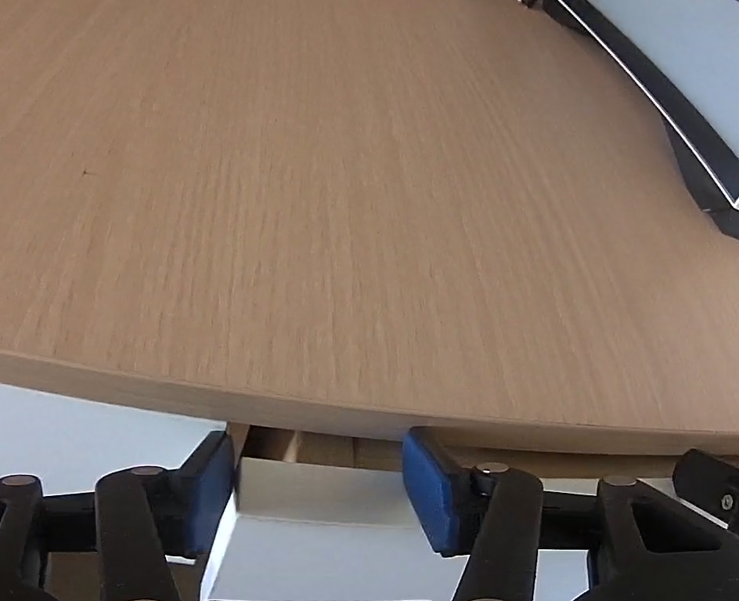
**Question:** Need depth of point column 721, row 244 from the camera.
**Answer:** Close to 0.293 m.

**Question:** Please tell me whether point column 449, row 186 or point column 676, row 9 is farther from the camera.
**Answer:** Point column 676, row 9, by depth.

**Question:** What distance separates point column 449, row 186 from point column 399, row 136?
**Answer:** Straight line: 0.035 m.

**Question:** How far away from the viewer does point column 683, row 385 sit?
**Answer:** 0.200 m.

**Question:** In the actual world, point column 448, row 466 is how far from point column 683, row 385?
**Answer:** Just about 0.136 m.

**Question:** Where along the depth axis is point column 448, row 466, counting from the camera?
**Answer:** Approximately 0.113 m.

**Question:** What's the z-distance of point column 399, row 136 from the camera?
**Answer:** Its depth is about 0.250 m.

